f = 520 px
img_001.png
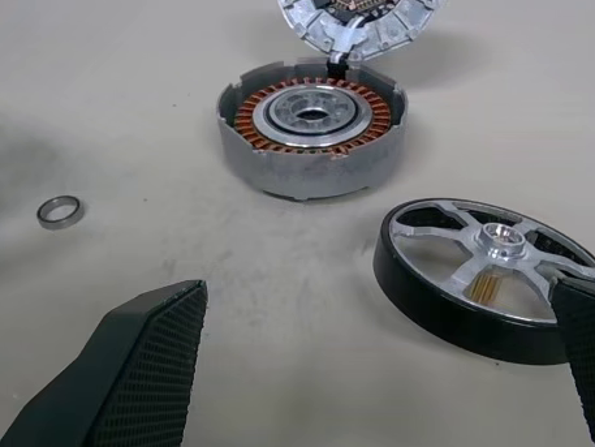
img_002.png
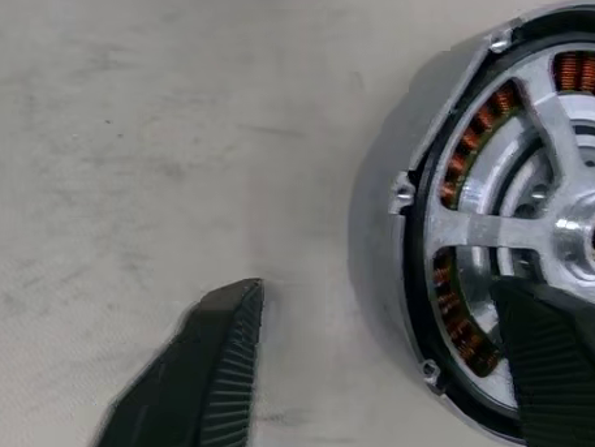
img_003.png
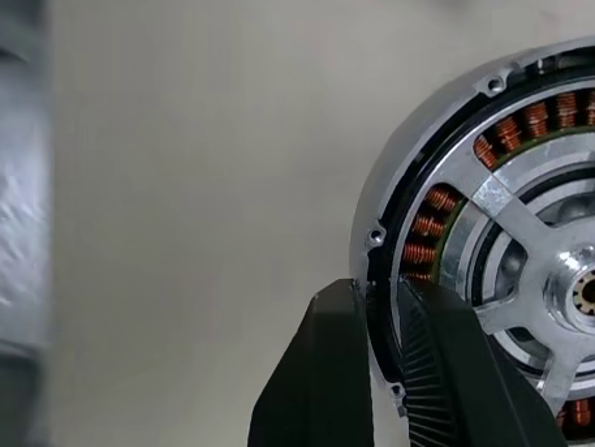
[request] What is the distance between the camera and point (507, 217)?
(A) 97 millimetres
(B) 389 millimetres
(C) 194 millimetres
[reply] A
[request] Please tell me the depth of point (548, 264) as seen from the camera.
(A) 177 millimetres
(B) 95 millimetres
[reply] B
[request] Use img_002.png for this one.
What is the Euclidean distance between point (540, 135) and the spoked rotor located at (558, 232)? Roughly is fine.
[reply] 20 millimetres
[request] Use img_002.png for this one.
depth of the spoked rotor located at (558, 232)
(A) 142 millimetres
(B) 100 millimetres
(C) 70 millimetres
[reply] B
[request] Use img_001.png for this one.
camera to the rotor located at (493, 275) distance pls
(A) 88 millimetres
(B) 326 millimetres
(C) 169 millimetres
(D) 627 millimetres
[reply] C
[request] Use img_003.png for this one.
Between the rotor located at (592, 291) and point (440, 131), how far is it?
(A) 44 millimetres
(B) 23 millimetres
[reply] A
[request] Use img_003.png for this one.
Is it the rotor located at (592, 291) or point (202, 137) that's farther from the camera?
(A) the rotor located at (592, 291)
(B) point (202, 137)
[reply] B
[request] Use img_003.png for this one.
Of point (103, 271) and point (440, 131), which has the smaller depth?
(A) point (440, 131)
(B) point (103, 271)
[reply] A
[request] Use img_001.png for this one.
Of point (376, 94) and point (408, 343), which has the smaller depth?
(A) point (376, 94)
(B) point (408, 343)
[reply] B
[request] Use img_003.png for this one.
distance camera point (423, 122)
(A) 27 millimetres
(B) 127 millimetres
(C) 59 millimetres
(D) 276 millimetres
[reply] B
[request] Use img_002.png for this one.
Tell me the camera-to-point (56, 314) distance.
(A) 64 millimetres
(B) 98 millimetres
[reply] B
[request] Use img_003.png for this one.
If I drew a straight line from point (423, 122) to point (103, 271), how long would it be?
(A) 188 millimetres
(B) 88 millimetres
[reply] B
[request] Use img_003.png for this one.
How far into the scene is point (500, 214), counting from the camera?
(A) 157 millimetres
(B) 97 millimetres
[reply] B
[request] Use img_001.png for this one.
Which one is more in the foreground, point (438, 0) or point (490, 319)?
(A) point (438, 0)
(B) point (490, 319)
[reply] B
